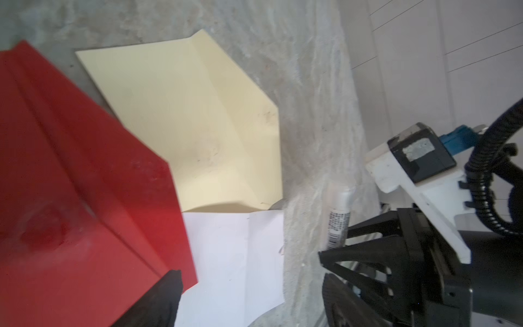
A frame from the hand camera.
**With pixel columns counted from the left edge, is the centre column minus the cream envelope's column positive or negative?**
positive

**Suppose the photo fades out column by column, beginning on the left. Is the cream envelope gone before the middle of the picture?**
yes

